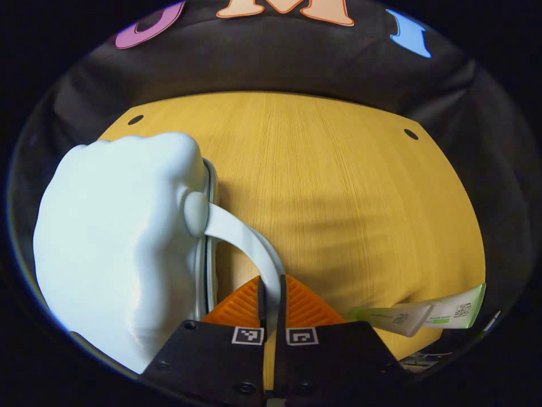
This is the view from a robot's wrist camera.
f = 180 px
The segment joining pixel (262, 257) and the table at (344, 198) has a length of 7.0 inches.
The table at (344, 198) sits 10.1 inches from the camera.
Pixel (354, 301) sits 6.8 inches from the camera.
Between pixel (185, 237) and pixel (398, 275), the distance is 10.5 inches.
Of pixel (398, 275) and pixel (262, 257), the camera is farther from pixel (398, 275).
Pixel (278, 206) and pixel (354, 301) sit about 7.0 inches from each other.
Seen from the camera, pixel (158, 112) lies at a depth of 15.9 inches.
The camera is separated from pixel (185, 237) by 5.0 inches.
